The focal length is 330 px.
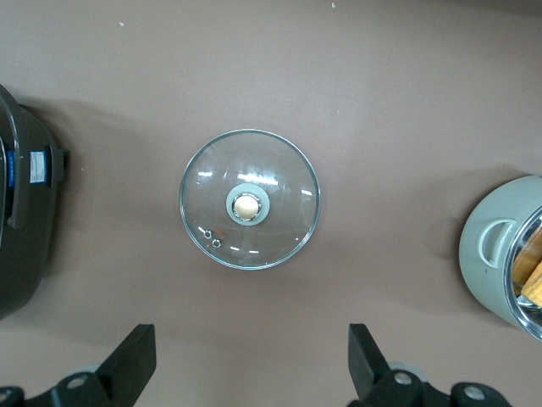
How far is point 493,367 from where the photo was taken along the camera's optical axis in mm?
604

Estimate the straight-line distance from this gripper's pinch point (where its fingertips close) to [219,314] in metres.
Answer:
0.454

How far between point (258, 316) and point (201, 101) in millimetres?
385

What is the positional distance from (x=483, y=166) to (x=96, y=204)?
66.2 cm

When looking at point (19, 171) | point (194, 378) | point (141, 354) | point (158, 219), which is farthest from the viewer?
point (194, 378)

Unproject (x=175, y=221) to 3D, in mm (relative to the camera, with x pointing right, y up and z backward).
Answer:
(-169, -25, -566)

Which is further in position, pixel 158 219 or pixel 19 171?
pixel 158 219

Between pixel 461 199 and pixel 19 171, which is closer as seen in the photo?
pixel 19 171

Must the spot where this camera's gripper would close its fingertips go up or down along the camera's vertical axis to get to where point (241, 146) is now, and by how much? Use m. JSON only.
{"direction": "up", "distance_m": 0.163}

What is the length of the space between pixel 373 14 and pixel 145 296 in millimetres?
607

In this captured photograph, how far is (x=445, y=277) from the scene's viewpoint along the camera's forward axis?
0.578 m

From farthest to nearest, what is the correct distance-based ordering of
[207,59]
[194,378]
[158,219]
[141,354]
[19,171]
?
[194,378] → [158,219] → [207,59] → [19,171] → [141,354]

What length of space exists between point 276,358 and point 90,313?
1.146 feet

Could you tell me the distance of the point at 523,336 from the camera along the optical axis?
0.595 metres

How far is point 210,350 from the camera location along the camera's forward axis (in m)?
0.601

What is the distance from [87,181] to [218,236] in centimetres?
24.2

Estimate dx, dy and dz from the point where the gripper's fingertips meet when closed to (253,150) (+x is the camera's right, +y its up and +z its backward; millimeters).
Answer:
(-23, 156, -382)

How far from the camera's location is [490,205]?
506 millimetres

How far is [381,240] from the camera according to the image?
56.8cm

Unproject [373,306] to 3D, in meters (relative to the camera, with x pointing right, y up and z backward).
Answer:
(0.178, -0.178, -0.587)

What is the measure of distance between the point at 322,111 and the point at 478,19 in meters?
0.281

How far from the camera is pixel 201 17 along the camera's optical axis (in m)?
0.514

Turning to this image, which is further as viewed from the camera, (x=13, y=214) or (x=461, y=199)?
(x=461, y=199)

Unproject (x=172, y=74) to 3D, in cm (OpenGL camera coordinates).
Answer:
(-16.4, 21.5, -52.8)

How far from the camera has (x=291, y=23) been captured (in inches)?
20.28

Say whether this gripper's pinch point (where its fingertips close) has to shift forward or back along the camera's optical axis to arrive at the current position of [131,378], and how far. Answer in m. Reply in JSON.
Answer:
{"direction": "back", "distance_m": 0.040}

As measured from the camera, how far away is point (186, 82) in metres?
0.530
